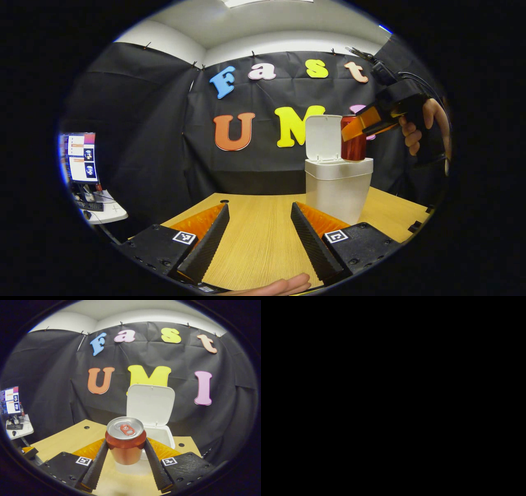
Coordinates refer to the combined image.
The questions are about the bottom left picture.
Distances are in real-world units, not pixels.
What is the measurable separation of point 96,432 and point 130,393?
56.2 centimetres

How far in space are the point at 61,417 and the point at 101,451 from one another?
40.86 inches

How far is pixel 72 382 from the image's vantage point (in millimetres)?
864

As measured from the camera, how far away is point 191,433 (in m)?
0.571

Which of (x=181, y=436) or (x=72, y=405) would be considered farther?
(x=72, y=405)

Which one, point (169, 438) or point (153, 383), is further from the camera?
point (153, 383)

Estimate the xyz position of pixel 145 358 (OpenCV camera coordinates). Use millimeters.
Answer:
(129, -379, 652)

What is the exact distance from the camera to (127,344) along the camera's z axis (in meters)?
0.681

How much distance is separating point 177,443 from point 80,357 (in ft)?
4.687

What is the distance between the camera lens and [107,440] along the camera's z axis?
0.104m

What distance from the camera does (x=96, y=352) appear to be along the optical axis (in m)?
0.786

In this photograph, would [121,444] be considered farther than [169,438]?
No

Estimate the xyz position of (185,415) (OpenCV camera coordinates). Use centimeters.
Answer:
(43.5, 15.1, 57.6)

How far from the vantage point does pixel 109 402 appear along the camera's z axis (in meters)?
0.771

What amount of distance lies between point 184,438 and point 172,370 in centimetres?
68.3

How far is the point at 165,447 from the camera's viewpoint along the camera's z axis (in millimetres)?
92

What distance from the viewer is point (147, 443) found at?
10.8cm
